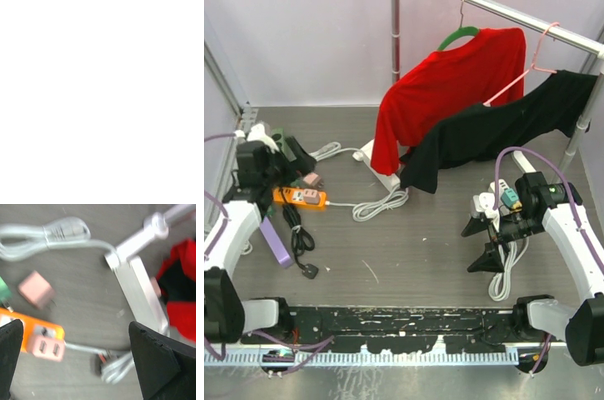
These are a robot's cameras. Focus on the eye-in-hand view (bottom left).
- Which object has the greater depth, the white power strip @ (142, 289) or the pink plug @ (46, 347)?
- The white power strip
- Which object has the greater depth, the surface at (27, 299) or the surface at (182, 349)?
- The surface at (27, 299)
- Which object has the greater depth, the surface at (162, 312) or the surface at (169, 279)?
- The surface at (169, 279)
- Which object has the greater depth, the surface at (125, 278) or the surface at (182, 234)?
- The surface at (182, 234)
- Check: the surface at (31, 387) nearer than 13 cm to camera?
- No
